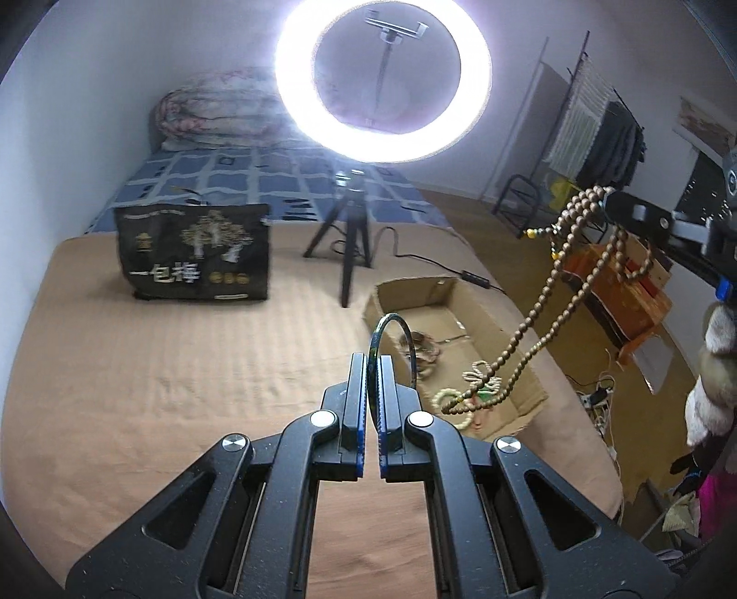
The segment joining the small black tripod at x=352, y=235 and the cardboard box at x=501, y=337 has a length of 27 cm.
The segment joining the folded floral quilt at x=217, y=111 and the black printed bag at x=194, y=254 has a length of 81 cm.
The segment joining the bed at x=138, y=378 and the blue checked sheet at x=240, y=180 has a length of 62 cm.
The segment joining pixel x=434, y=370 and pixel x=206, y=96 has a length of 109 cm.
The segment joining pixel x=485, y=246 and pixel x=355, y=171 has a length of 132 cm.
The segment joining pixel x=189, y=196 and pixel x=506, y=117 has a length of 207 cm.
